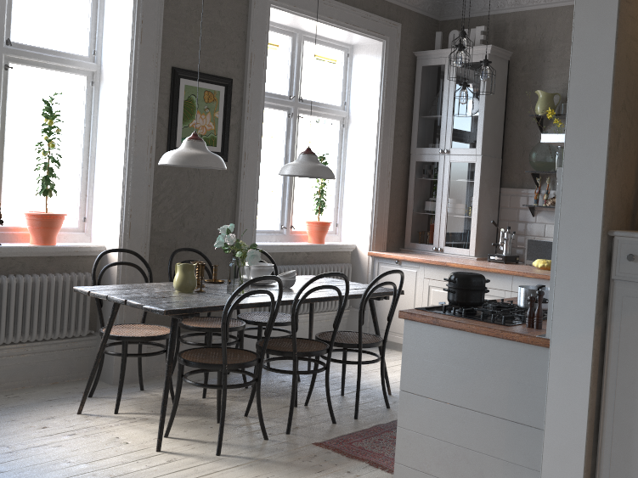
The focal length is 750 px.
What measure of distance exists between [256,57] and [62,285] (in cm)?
218

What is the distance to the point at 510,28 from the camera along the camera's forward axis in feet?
22.2

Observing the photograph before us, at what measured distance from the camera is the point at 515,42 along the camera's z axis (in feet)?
22.1

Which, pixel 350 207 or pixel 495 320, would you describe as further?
pixel 350 207

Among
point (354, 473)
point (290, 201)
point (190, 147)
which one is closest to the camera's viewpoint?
point (354, 473)

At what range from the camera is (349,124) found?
23.2ft

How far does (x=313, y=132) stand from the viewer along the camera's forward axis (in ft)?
38.5

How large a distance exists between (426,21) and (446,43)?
30cm

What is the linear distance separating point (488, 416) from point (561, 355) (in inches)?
18.3

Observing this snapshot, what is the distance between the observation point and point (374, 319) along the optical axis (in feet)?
16.9

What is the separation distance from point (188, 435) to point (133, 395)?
865mm

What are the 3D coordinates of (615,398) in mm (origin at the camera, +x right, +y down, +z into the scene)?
(1071, 579, 2663)

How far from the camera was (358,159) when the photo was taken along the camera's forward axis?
6.97m

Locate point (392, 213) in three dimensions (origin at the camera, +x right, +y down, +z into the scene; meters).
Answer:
(0.69, -0.24, 7.08)

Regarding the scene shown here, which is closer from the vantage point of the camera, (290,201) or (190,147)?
(190,147)

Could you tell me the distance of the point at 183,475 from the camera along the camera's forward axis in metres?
3.62

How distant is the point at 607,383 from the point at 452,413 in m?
0.73

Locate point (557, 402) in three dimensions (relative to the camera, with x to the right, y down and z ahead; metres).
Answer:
(0.89, 0.61, 2.78)

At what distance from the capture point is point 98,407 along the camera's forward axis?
4621 mm

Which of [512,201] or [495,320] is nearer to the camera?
[495,320]

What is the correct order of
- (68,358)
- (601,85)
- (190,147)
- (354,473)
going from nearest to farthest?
(601,85) < (354,473) < (190,147) < (68,358)

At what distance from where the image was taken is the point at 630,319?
2619 mm

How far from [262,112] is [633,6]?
11.6 ft
